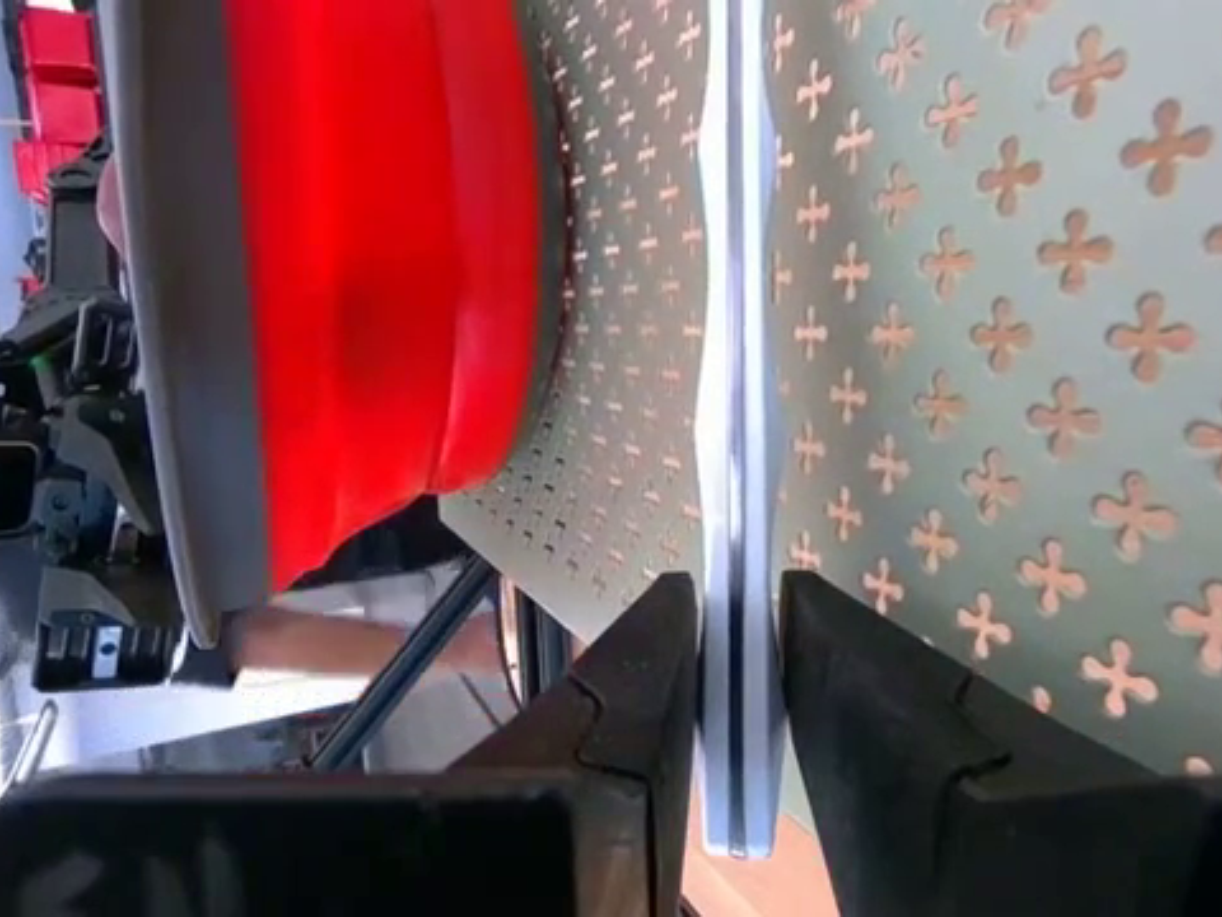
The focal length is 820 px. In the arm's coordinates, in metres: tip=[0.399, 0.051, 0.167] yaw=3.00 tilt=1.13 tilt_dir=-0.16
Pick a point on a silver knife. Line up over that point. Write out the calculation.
Silver knife: pixel (724, 635)
Where the gripper would land: (833, 578)
Error right in the picture: about 0.006 m (measured in the arm's xy plane; from this camera angle, the point appears left of the landing spot)
Error up in the picture: about 0.000 m
Picture right, in the arm's axes = (cos(yaw), sin(yaw)) = (cos(3.00), sin(3.00)) = (-0.990, 0.141)
Picture up, in the arm's axes = (-sin(yaw), cos(yaw)) = (-0.141, -0.990)
Move = error right * picture right + error up * picture up = 0.006 * (-0.990, 0.141) + 0.000 * (-0.141, -0.990) = (-0.006, 0.001) m
Target = tip + move = (0.399, 0.051) + (-0.006, 0.001) = (0.393, 0.052) m
Length of the move = sqrt((-0.006)^2 + 0.001^2) = 0.006 m
Lined up before the move (within 0.02 m)? 0.006 < 0.02, so yes
